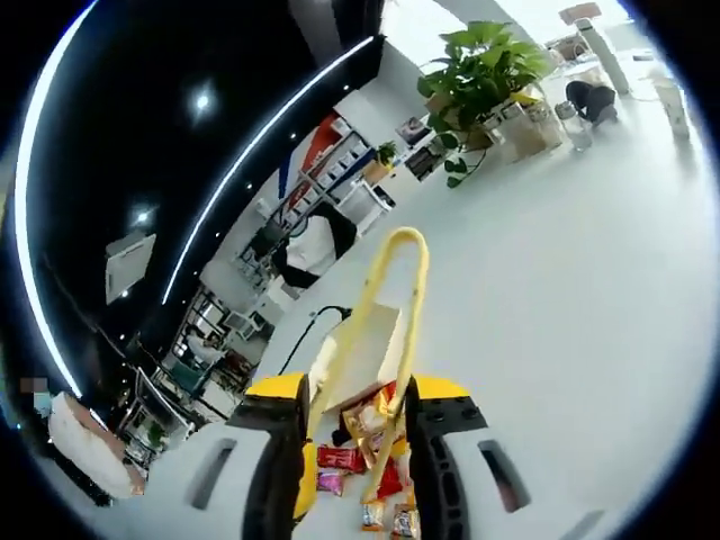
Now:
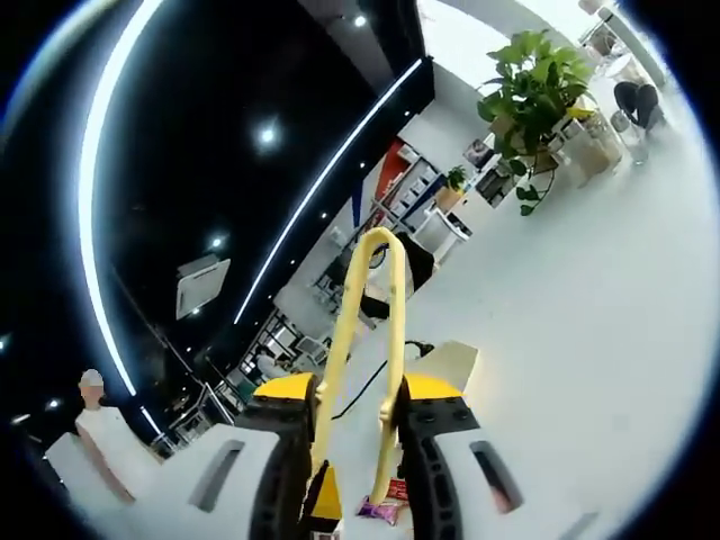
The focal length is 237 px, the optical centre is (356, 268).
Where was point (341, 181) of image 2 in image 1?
[270, 152]
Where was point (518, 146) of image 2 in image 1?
[452, 122]
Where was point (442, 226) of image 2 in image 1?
[368, 198]
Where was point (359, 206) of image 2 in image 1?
[285, 177]
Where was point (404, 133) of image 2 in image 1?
[340, 106]
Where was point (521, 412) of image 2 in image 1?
[451, 373]
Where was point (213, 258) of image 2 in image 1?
[138, 234]
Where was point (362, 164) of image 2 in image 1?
[293, 135]
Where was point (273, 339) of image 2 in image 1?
[202, 317]
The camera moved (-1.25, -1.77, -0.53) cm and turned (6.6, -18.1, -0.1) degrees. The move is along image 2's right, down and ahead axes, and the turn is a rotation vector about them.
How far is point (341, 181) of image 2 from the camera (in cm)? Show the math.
Same point in image 1: (270, 152)
Lens distortion: too large to triangulate
Depth: about 473.5 cm
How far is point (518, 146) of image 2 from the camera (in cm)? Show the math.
Same point in image 1: (452, 122)
Lens distortion: too large to triangulate
Depth: about 42.7 cm
